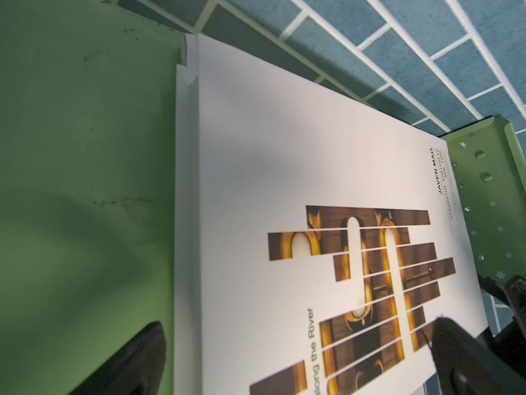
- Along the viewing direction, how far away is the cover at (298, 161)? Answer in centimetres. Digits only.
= 15.1
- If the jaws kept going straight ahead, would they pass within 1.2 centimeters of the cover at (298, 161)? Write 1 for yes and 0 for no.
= 0
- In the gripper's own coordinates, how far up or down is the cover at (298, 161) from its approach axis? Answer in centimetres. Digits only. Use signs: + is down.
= -2.3
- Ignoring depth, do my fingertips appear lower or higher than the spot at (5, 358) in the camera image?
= higher
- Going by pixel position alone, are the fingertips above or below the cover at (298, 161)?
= below
